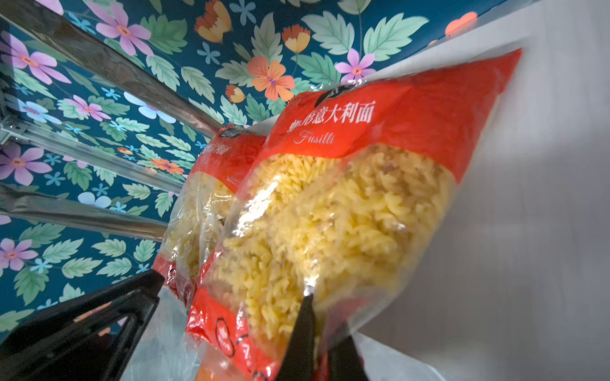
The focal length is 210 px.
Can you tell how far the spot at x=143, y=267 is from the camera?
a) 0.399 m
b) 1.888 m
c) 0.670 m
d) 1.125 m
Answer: c) 0.670 m
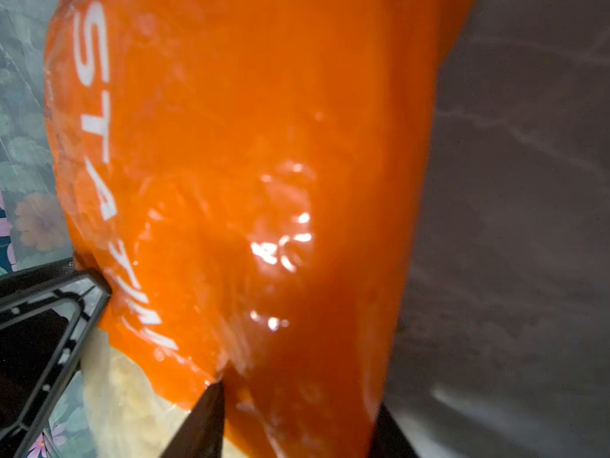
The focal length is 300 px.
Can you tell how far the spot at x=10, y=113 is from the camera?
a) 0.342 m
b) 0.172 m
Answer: a) 0.342 m
